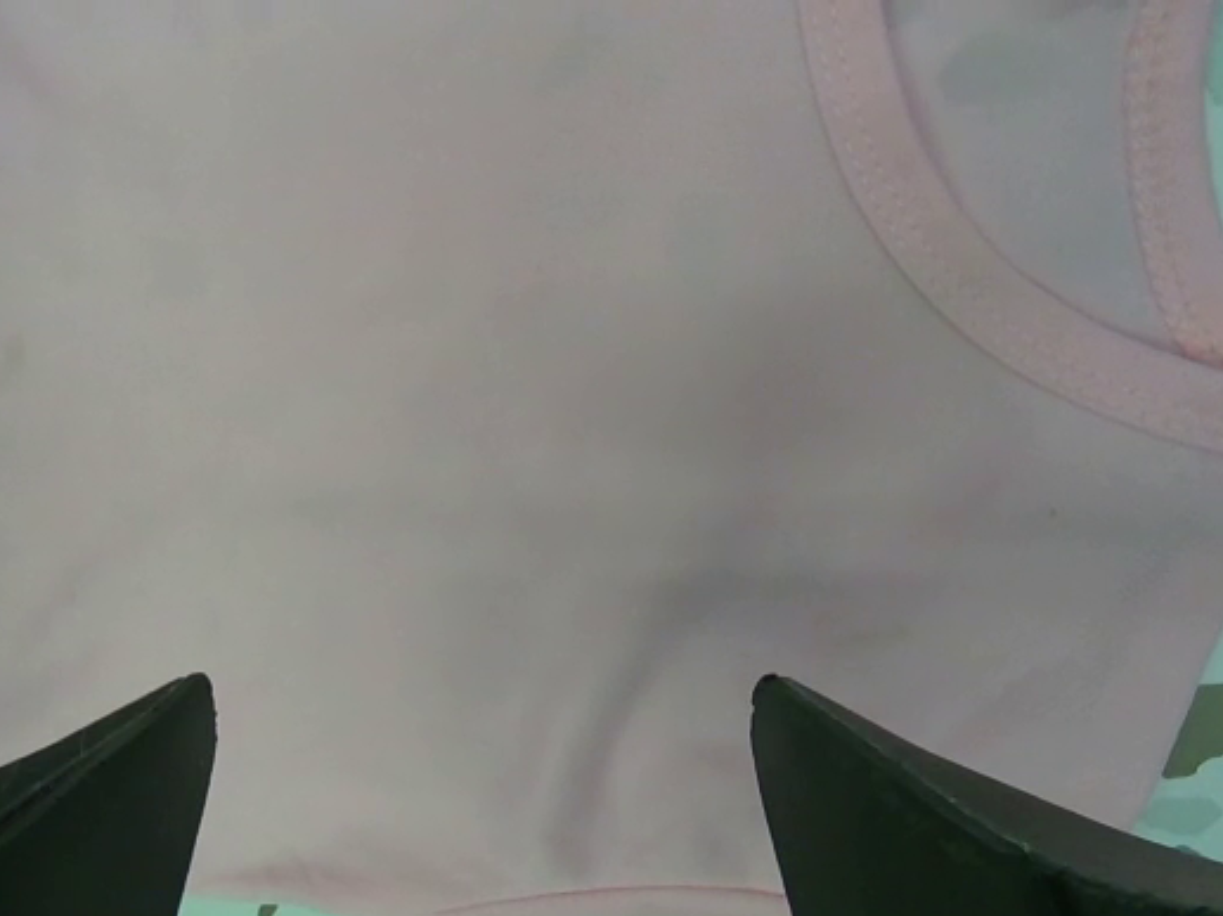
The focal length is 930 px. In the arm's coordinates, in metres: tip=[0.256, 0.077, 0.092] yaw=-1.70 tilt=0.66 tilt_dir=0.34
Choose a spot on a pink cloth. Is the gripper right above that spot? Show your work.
Pink cloth: pixel (453, 377)
Where the gripper would land: (597, 561)
Offset right in the picture ≈ -0.036 m
Offset up in the picture ≈ 0.042 m
Picture right, in the arm's axes = (cos(yaw), sin(yaw)) = (cos(-1.70), sin(-1.70)) = (-0.129, -0.992)
Picture up, in the arm's axes = (-sin(yaw), cos(yaw)) = (0.992, -0.129)
Move = offset right × picture right + offset up × picture up = -0.036 × (-0.129, -0.992) + 0.042 × (0.992, -0.129) = (0.046, 0.030) m
Goal = tip + move = (0.256, 0.077) + (0.046, 0.030) = (0.302, 0.107) m
Distance to move = √(0.046² + 0.030²) = 0.055 m
Lined up (within 0.02 m)? 0.055 ≥ 0.02, so no
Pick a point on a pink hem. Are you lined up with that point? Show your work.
Pink hem: pixel (1172, 396)
Where the gripper would land: (597, 561)
Offset right in the picture ≈ 0.110 m
Offset up in the picture ≈ 0.044 m
Picture right, in the arm's axes = (cos(yaw), sin(yaw)) = (cos(-1.70), sin(-1.70)) = (-0.129, -0.992)
Picture up, in the arm's axes = (-sin(yaw), cos(yaw)) = (0.992, -0.129)
Move = offset right × picture right + offset up × picture up = 0.110 × (-0.129, -0.992) + 0.044 × (0.992, -0.129) = (0.029, -0.115) m
Goal = tip + move = (0.256, 0.077) + (0.029, -0.115) = (0.285, -0.038) m
Distance to move = √(0.029² + (-0.115)²) = 0.119 m
Lined up (within 0.02 m)? 0.119 ≥ 0.02, so no
